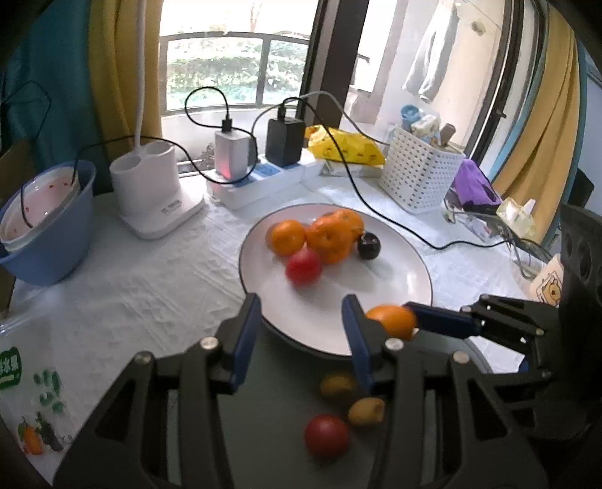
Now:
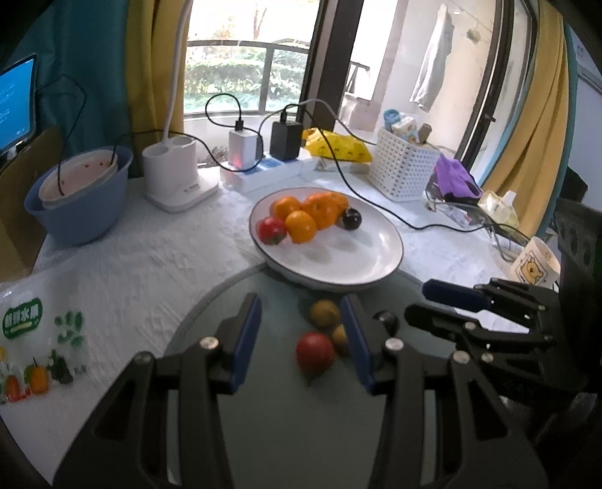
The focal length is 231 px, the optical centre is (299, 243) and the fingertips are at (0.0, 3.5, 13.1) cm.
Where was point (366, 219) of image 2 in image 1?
[385, 246]
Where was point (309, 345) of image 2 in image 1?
[320, 432]
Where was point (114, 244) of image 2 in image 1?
[84, 284]
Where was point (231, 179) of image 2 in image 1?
[219, 192]
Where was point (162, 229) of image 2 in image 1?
[137, 264]
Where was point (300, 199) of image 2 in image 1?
[305, 223]
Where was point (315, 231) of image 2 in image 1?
[325, 267]
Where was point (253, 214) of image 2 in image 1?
[246, 243]
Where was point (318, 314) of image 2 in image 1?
[330, 390]
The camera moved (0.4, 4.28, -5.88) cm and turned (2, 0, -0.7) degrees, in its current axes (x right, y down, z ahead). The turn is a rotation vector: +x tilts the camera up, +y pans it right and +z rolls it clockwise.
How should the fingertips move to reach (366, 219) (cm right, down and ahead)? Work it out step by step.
Match in image 1: (385, 246)
Lens distortion: small
With the camera's turn undone = (385, 246) rotated by (-2, 0, 0.7) degrees = (385, 255)
Shift in y = 255 − 219 = 36 px
Pixels from centre = 255 − 243 = 12 px
Depth = (focal length × move down − pixels from centre × move ahead) / shift = (231 × 4.28 − 12 × (-5.88)) / 36 = (988.68 − (-70.56)) / 36 = 1059.24 / 36 = 29.4 cm
Right of the camera ≈ 8.8 cm
Down from the camera ≈ -3.1 cm
Offset = (right, down, depth) − fingertips = (8.8, -3.1, 29.4) − (0.0, 3.5, 13.1) = (8.8, -6.6, 16.3) cm
Between the fingers? no
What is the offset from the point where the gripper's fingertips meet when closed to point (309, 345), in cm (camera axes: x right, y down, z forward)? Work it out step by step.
Match in image 1: (320, 432)
Lens distortion: too large to triangulate
Depth ≈ 15.5 cm
Right of the camera ≈ 0.7 cm
Down from the camera ≈ 7.3 cm
Offset = (right, down, depth) − fingertips = (0.7, 7.3, 15.5) − (0.0, 3.5, 13.1) = (0.7, 3.8, 2.4) cm
Between the fingers? no
